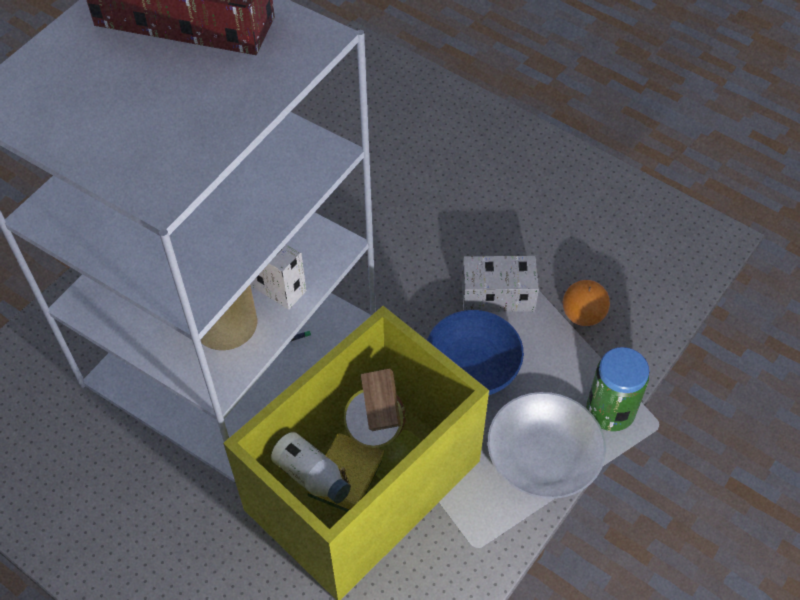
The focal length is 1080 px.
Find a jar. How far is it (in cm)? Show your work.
Location: (618, 388)
Edge pixels: (593, 381), (642, 397)
Span in pixels = √((642 − 593)² + (397 − 381)²) = 52 px
Real span ≈ 7.5 cm
Depth = focal length × real span / span in pixels = 1080 × 7.5 / 52 = 155.8 cm
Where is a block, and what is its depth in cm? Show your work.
Location: (380, 400)
Edge pixels: (376, 371), (385, 428)
Span in pixels = √((385 − 376)² + (428 − 371)²) = 58 px
Real span ≈ 7.9 cm
Depth = focal length × real span / span in pixels = 1080 × 7.9 / 58 = 147.1 cm
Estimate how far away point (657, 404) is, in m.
2.630
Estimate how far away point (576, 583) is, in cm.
237.9
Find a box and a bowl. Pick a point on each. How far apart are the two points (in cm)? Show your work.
Box: pixel (499, 283), depth ≈ 174.3 cm
Bowl: pixel (480, 346), depth ≈ 174.6 cm
Difference in the image plane ≈ 10.6 cm
Depth difference = 174.6 − 174.3 = 0.3 cm
Straight-line distance = √(difference in the image plane² + depth difference²) = √(10.6² + 0.3²) = 10.6 cm
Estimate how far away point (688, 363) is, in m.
2.695
